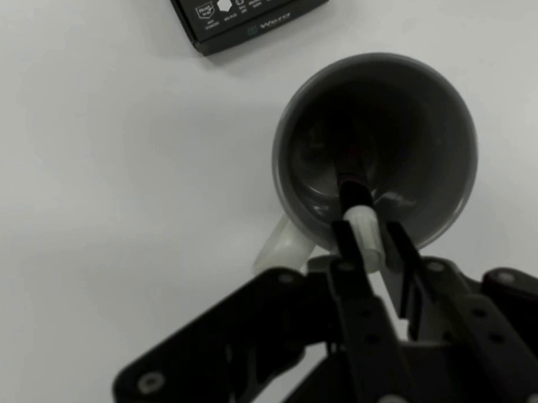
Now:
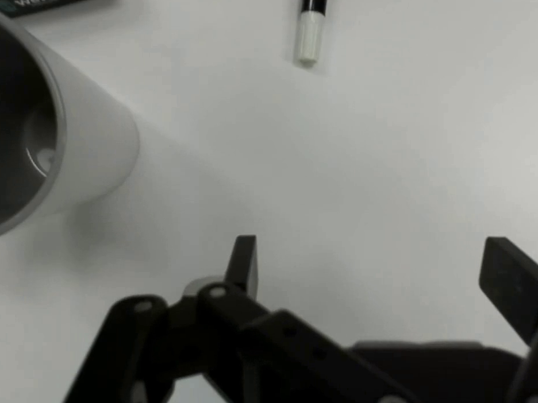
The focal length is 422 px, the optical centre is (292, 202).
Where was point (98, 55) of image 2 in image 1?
[322, 62]
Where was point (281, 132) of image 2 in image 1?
[488, 107]
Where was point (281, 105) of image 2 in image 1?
[485, 82]
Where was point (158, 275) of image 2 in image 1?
hidden
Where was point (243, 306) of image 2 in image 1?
on the gripper
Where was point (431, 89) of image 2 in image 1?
out of view
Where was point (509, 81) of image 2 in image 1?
out of view
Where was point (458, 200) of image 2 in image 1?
out of view
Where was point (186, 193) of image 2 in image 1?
hidden
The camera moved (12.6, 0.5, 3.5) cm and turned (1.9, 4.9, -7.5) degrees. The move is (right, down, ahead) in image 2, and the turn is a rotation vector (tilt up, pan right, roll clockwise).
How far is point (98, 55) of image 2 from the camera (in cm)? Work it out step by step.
Match in image 1: (322, 62)
Lens distortion: small
Corrected for the turn = (322, 62) rotated by (-1.9, -4.9, 7.5) degrees = (303, 81)
Parallax in x = 303 − 98 = 205 px
Pixels from centre = 303 − 292 = 11 px
Depth = (focal length × move right − pixels from centre × move ahead) ÷ parallax = (422 × 12.6 − 11 × 3.5) ÷ 205 = (5317.2 − 38.5) ÷ 205 = 5278.7 ÷ 205 = 25.7 cm
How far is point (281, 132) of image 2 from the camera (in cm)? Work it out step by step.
Match in image 1: (488, 107)
Lens distortion: small
Corrected for the turn = (488, 107) rotated by (-1.9, -4.9, 7.5) degrees = (454, 148)
Parallax in x = 454 − 281 = 173 px
Pixels from centre = 454 − 292 = 162 px
Depth = (focal length × move right − pixels from centre × move ahead) ÷ parallax = (422 × 12.6 − 162 × 3.5) ÷ 173 = (5317.2 − 567) ÷ 173 = 4750.2 ÷ 173 = 27.5 cm
